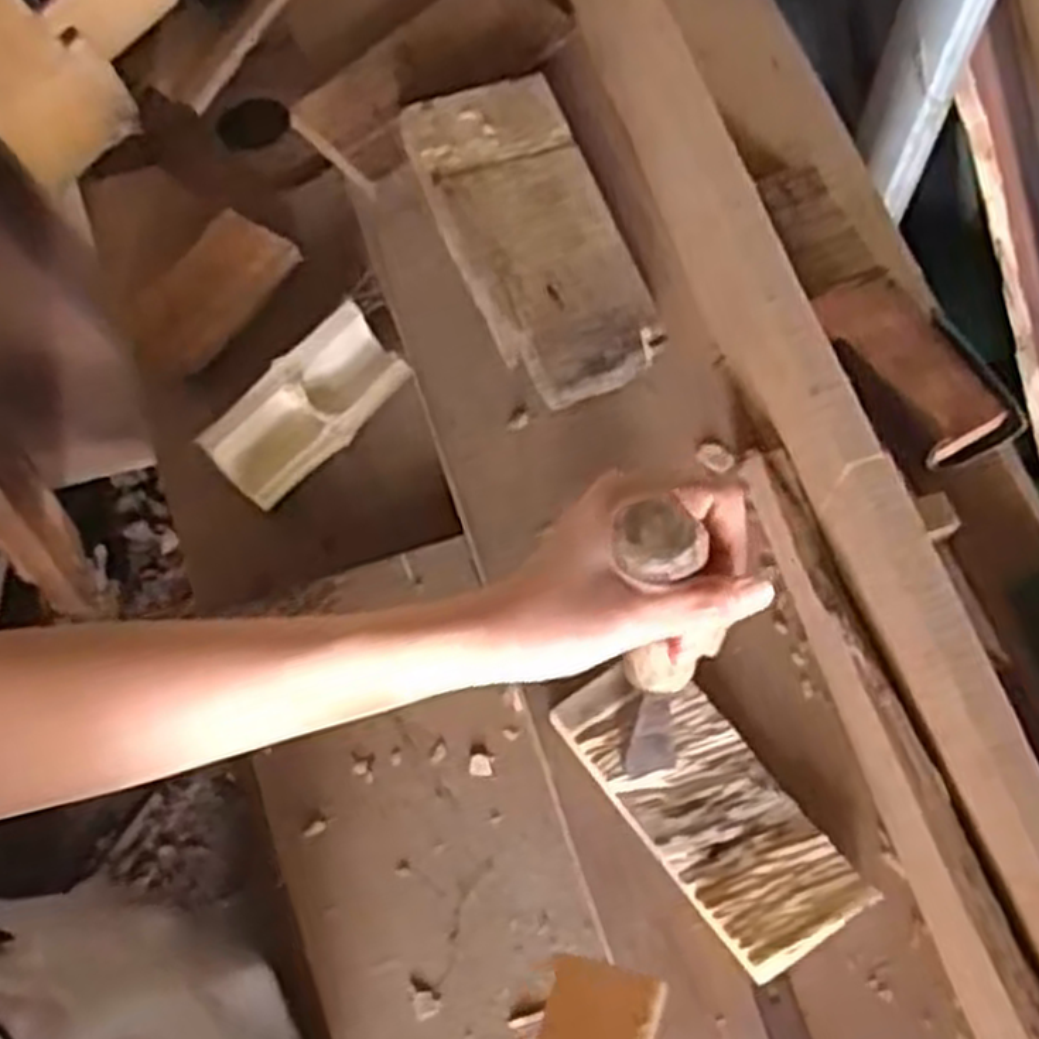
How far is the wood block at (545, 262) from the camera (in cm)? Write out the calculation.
Endpoints: (459, 92), (605, 394)
Actual size ≈ 20.4 cm
Apparent size = √((605 - 459)² + (394 - 92)²) = 335 px
Focal length ≈ 1110 px
Distance = focal length · actual size / apparent size = 1110 · 20.4 / 335 = 67.6 cm
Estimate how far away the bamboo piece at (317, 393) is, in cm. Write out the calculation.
Endpoints: (225, 477), (381, 342)
Actual size ≈ 12.6 cm
Apparent size = √((381 - 225)² + (477 - 342)²) = 206 px
Distance = focal length · actual size / apparent size = 1110 · 12.6 / 206 = 67.9 cm
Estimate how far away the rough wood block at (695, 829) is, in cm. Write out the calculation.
Endpoints: (599, 676), (818, 946)
Actual size ≈ 18.0 cm
Apparent size = √((818 - 599)² + (946 - 676)²) = 348 px
Distance = focal length · actual size / apparent size = 1110 · 18.0 / 348 = 57.4 cm
